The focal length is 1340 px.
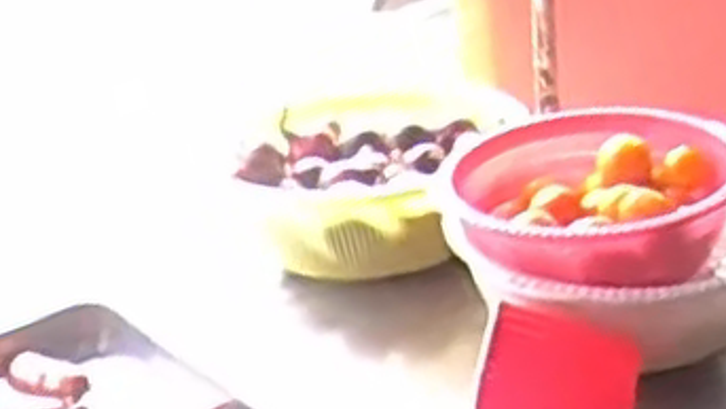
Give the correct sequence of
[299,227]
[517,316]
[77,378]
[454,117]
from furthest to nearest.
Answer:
[454,117] > [299,227] > [77,378] > [517,316]

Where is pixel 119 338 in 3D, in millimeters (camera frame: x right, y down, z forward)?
(-195, 107, 1114)

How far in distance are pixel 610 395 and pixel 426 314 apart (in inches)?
10.18

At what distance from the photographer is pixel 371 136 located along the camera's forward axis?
1264mm

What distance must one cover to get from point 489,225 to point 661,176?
0.17 meters

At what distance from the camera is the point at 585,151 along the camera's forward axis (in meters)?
1.09

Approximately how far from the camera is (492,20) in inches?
80.82

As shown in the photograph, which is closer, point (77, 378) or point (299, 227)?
point (77, 378)

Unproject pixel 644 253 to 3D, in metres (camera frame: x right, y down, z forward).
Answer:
(0.202, 0.035, 0.953)

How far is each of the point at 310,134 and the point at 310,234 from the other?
159 mm

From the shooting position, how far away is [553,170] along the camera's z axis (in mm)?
1112

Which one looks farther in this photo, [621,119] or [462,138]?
[462,138]

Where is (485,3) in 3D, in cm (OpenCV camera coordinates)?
(18.9, -30.9, 204.5)

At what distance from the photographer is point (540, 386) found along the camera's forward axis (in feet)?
3.04

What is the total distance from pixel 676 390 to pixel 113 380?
17.42 inches

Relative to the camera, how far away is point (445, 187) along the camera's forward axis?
1.03m

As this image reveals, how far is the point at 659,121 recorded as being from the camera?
106.5cm

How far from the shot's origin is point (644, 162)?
1.06m

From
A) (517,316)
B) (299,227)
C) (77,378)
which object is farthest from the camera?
(299,227)

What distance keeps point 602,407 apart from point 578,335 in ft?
0.18

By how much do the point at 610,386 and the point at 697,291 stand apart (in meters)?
0.10

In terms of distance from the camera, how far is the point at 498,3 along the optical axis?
6.635ft
